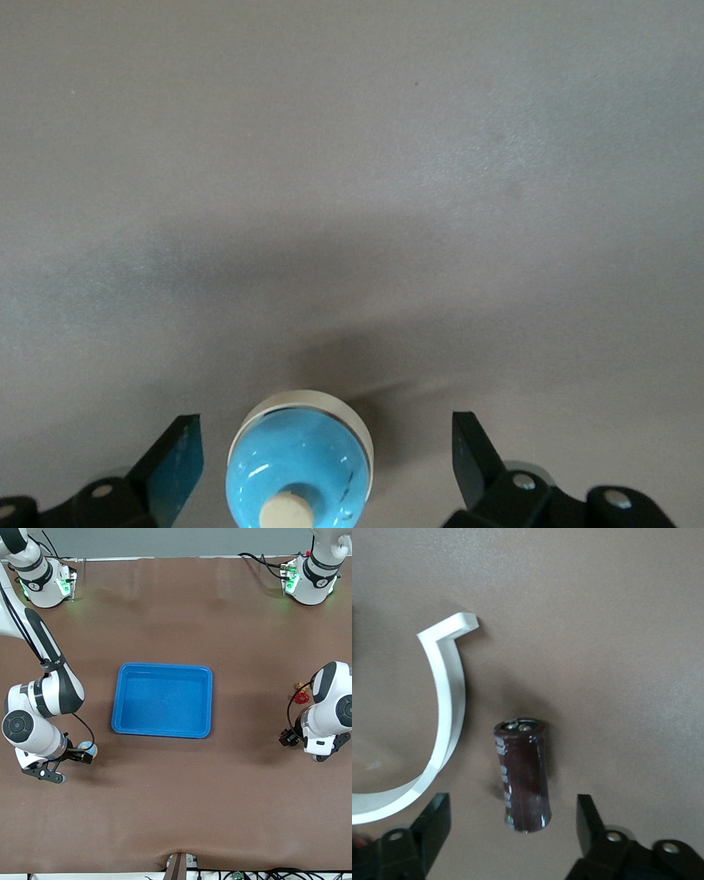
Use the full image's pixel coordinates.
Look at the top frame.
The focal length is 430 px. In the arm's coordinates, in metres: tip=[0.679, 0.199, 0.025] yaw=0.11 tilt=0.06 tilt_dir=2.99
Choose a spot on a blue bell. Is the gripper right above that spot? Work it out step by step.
Blue bell: pixel (298, 467)
Where the gripper would land: (332, 395)
Gap right in the image ≈ -0.010 m
Gap up in the image ≈ -0.015 m
Image right, in the arm's axes = (cos(yaw), sin(yaw)) = (cos(0.11), sin(0.11)) = (0.994, 0.110)
Image up, in the arm's axes = (-sin(yaw), cos(yaw)) = (-0.110, 0.994)
Move = gap right · image right + gap up · image up = -0.010 · (0.994, 0.110) + (-0.015) · (-0.110, 0.994) = (-0.008, -0.016) m
Target = tip + move = (0.679, 0.199) + (-0.008, -0.016) = (0.671, 0.183) m
Distance to move = √((-0.008)² + (-0.016)²) = 0.018 m
Lined up (within 0.02 m)? 0.018 < 0.02, so yes
